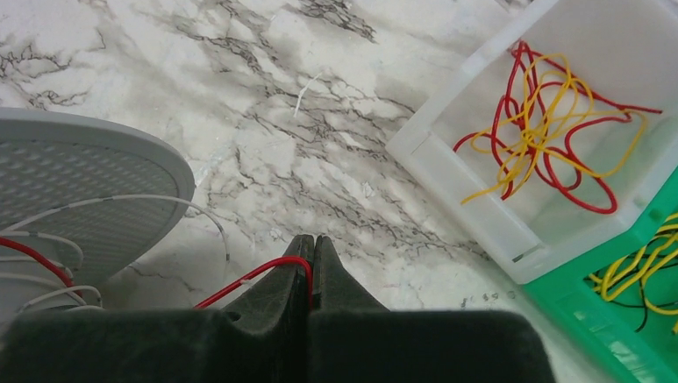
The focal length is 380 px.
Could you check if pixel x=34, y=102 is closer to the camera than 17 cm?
Nope
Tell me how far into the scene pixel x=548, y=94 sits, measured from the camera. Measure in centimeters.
~29.5 cm
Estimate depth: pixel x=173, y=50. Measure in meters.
~0.265 m
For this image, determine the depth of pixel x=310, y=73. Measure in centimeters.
~27.7 cm
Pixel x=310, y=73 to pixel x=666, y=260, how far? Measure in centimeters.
~27.6 cm
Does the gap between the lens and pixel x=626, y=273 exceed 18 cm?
Yep
